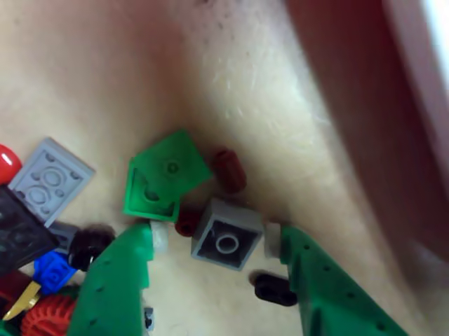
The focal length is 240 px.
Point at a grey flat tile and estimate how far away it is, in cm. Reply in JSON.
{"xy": [51, 179], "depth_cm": 11.1}
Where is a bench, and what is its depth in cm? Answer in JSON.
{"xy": [295, 125], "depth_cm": 10.6}
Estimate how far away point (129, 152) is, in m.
0.111
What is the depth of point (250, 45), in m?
0.094
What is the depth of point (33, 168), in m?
0.109
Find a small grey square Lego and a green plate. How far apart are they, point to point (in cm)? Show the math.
Small grey square Lego: at (227, 242), depth ~ 11.3 cm
Green plate: at (166, 179), depth ~ 10.9 cm
Gap in the image plane ~ 4.0 cm
Depth gap = 11.3 - 10.9 = 0.4 cm
Distance = sqrt(gap in the image plane**2 + depth gap**2) = sqrt(4.0**2 + 0.4**2) = 4.0 cm
